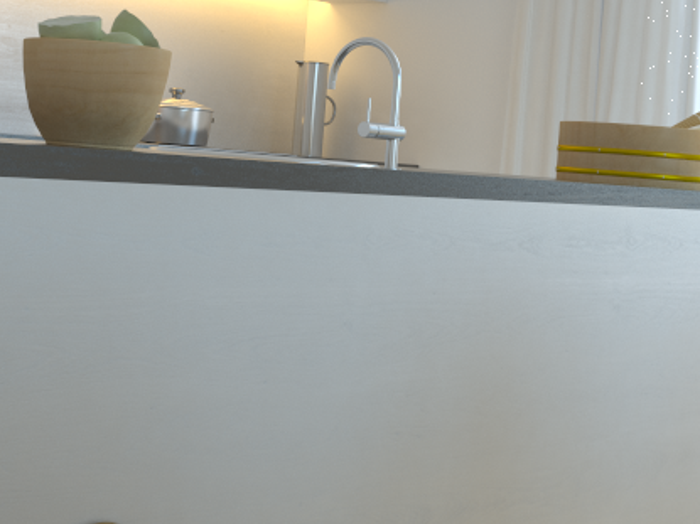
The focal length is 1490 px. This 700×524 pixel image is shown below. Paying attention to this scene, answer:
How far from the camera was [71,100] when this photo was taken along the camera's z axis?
6.42 ft

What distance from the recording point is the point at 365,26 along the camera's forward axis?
5.64m

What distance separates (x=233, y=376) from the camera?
6.85 ft

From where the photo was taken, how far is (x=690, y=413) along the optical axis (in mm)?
3257

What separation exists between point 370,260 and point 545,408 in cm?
62

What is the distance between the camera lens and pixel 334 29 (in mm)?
5731

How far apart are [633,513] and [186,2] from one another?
9.37 feet

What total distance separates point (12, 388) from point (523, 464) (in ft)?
3.94

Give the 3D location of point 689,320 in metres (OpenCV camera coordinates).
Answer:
(0.71, 0.12, 3.21)

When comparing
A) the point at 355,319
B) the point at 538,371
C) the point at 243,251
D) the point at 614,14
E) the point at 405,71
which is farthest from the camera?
the point at 405,71

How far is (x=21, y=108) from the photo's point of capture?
475cm

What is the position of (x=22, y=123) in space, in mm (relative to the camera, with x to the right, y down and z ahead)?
(-1054, -442, 4760)

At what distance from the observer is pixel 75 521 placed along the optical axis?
1.88 m

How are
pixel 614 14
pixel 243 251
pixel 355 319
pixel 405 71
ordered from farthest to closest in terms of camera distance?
pixel 405 71 → pixel 614 14 → pixel 355 319 → pixel 243 251

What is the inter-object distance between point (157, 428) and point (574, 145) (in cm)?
174

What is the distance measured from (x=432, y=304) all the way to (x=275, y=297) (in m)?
0.39

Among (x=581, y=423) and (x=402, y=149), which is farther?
(x=402, y=149)

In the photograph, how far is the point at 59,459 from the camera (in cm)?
185

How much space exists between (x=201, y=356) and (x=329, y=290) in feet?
0.91

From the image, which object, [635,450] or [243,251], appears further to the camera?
[635,450]

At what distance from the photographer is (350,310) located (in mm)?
2280

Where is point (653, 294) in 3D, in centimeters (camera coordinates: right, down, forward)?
(61, 6, 307)

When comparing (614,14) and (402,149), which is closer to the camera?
(614,14)
